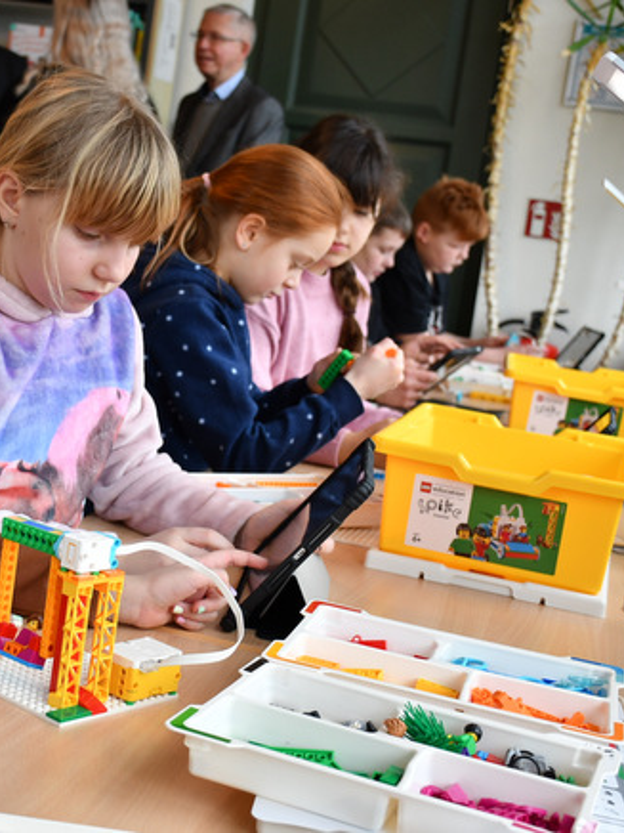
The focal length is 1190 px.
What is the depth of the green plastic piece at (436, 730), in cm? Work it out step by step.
Edge pixels: (401, 714), (478, 740)
Real size ≈ 6.1 cm
Apparent size = √((478 − 401)² + (740 − 714)²) = 81 px
Depth = focal length × real size ÷ apparent size = 1190 × 6.1 ÷ 81 = 89.6 cm
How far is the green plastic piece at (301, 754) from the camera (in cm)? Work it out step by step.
Edge pixels: (251, 743), (336, 758)
Real size ≈ 6.1 cm
Apparent size = √((336 − 251)² + (758 − 743)²) = 86 px
Depth = focal length × real size ÷ apparent size = 1190 × 6.1 ÷ 86 = 84.4 cm
